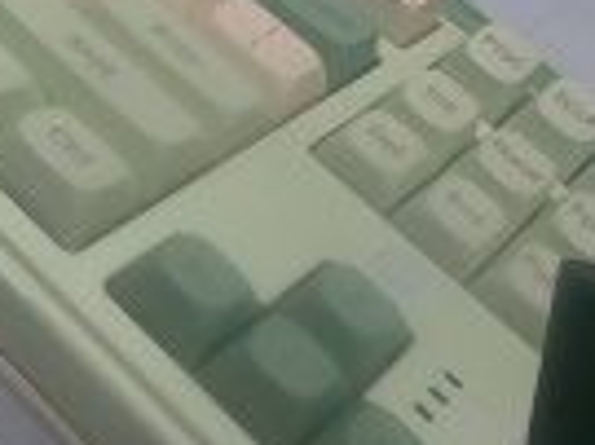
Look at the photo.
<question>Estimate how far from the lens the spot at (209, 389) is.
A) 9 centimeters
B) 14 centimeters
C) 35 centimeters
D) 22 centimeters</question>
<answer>B</answer>
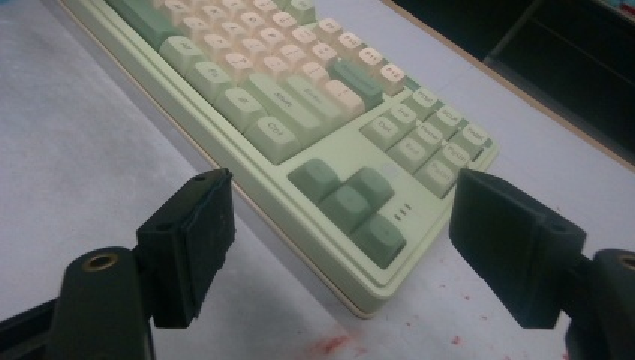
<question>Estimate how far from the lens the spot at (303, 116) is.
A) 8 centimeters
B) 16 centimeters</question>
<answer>B</answer>
